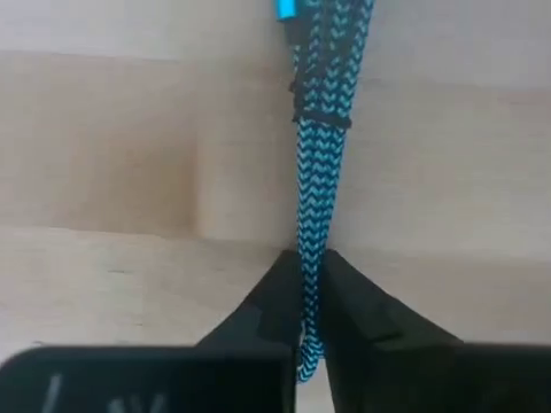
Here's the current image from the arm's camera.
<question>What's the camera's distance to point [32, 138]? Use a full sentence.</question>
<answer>As far as I can tell, point [32, 138] is 99 mm from the camera.</answer>
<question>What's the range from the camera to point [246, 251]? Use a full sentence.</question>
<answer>Along the camera's viewing axis, point [246, 251] is 110 mm out.</answer>
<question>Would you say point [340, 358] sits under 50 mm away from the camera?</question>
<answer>No.</answer>
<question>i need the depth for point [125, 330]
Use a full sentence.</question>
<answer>The distance from the camera to point [125, 330] is 118 mm.</answer>
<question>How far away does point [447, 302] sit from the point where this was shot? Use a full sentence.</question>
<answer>The picture puts point [447, 302] at a depth of 115 mm.</answer>
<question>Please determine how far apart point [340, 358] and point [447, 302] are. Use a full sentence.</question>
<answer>A straight line from point [340, 358] to point [447, 302] would be 52 mm long.</answer>
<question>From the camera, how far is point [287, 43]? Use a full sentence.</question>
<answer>Looking through the camera, point [287, 43] is about 92 mm away.</answer>
